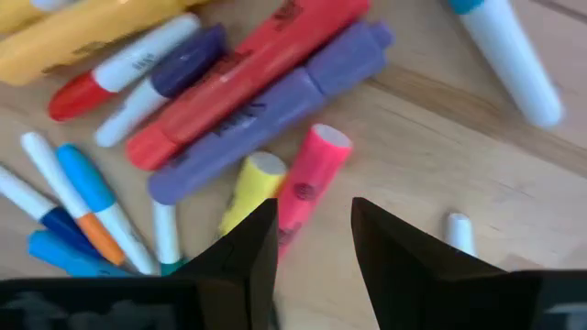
Question: Shift the hand to face the red highlighter located at [306, 22]: how much over and up or down? Measure in meters. No need to be exact.
Answer: left: 0.01 metres; up: 0.06 metres

Question: lateral/vertical alignment correction for the yellow marker located at [263, 170]
Measure in meters. No need to be exact.
Answer: left: 0.02 metres; up: 0.01 metres

Question: aligned with the pink marker located at [326, 147] within 0.009 metres? Answer yes or no.
Answer: no

Question: In its own camera frame, must the tool tip rise or drop to point straight at the purple marker located at [351, 59]?
Answer: up

Question: How much approach distance remains between the fingertips and the red highlighter located at [306, 22]? Measure in meters. No need to be exact.
Answer: 0.01 metres

